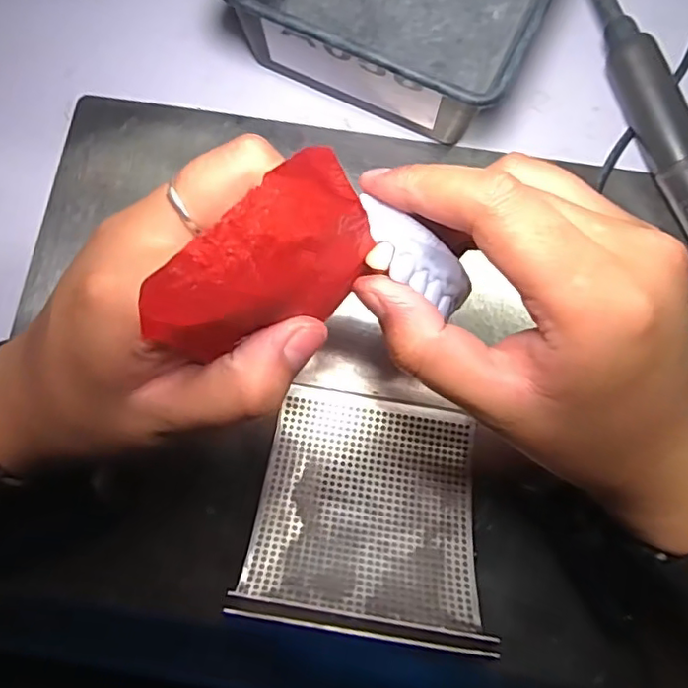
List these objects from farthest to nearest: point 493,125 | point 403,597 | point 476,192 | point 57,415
point 493,125 → point 403,597 → point 57,415 → point 476,192

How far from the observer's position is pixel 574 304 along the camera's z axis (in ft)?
0.540

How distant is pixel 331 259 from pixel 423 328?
3.7cm

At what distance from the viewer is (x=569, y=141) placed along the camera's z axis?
0.331 metres

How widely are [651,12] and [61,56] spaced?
358 mm

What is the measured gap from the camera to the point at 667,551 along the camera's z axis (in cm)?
21.7

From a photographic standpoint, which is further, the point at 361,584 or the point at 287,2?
the point at 287,2

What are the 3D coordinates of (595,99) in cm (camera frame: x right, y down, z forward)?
(14.8, -14.4, 33.8)

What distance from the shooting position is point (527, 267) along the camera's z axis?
0.167m

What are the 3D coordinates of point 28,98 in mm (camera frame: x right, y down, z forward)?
(-186, -145, 331)

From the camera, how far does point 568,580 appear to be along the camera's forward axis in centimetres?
28.7

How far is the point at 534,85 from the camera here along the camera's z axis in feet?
1.116

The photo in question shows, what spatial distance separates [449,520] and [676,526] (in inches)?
3.75

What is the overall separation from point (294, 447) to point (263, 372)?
0.114 metres

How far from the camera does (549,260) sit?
0.164 meters

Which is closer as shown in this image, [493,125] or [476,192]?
[476,192]

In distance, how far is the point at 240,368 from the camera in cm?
18.1

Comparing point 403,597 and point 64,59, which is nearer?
point 403,597

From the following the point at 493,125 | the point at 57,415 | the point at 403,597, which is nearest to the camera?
the point at 57,415

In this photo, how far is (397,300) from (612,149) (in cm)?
21.7

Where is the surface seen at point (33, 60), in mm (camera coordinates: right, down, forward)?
(-185, -169, 334)

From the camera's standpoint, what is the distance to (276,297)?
0.174m

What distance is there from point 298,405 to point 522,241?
164 millimetres
